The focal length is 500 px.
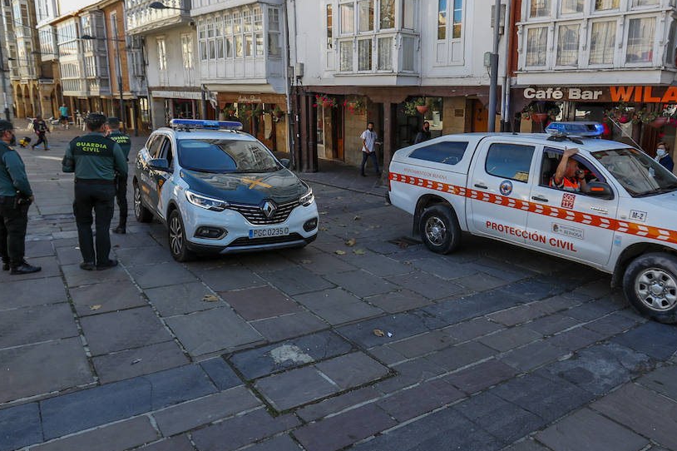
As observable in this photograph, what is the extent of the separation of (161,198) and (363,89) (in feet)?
30.6

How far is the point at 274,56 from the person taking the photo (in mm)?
18733

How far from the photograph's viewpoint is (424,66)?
45.2 ft

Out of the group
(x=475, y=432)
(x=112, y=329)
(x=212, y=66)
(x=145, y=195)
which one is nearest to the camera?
(x=475, y=432)

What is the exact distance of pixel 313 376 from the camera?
4483 mm

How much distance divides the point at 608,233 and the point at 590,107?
7.17 m

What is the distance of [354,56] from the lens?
15.0 m

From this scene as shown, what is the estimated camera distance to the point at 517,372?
14.6 ft

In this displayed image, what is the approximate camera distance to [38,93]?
53.5m

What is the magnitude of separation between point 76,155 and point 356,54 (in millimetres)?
9881

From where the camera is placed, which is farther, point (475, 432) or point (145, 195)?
point (145, 195)

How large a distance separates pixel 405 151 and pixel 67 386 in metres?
5.93

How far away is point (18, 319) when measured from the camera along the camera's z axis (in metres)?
5.74

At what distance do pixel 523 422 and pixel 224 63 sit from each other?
793 inches

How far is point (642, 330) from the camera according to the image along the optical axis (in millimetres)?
5224

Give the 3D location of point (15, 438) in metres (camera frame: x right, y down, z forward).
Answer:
(-2.17, 1.44, 3.79)

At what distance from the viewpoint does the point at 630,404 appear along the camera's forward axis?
394cm

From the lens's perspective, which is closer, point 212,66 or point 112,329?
point 112,329

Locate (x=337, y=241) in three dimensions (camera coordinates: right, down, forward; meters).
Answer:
(0.03, 0.27, 8.90)

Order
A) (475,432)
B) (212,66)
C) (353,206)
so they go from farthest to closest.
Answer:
1. (212,66)
2. (353,206)
3. (475,432)

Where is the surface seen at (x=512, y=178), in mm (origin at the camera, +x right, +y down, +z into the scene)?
(2466, -666, 6754)

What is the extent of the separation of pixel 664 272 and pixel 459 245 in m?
3.23

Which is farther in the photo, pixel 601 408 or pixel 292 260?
pixel 292 260
